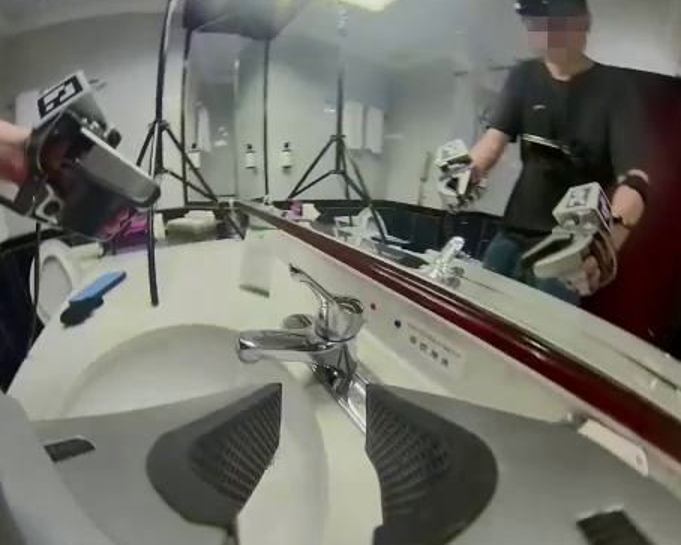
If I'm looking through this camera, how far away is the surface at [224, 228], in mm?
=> Looks like 1028 millimeters.
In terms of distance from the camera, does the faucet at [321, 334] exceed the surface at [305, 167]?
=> No.
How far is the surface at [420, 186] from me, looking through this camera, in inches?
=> About 68.8 inches.
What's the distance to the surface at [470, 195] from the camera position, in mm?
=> Depth: 516 millimeters.
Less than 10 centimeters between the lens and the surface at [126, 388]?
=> No.
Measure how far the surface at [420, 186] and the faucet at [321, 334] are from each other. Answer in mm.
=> Looks like 1808 millimeters.
